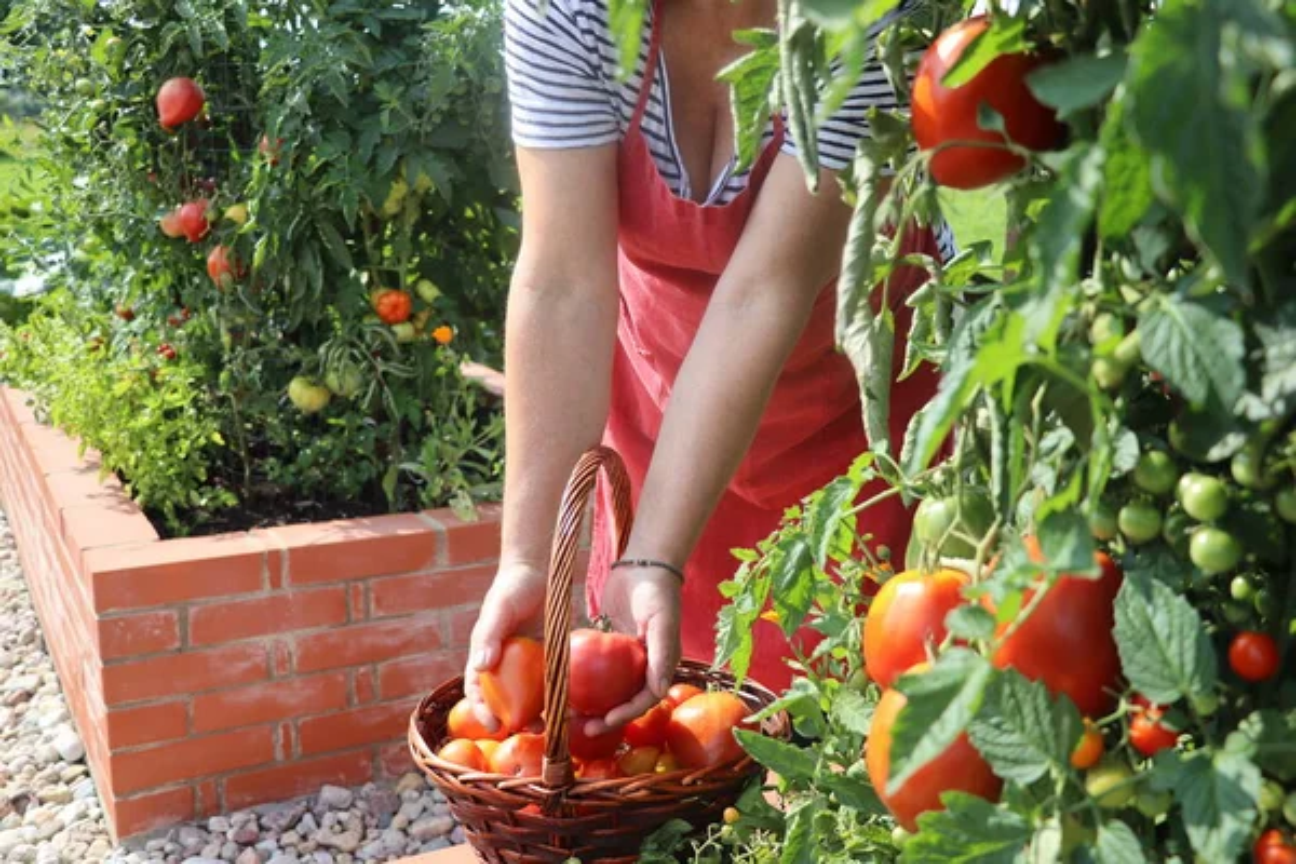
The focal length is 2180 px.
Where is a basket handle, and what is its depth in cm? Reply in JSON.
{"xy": [564, 592], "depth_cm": 188.5}
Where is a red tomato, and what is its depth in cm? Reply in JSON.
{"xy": [1070, 638], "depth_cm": 126.6}
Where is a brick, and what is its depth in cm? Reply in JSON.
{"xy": [176, 571], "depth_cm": 302.5}
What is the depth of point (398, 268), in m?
3.542
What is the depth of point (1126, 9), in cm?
123.6
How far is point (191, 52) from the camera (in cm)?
362.9
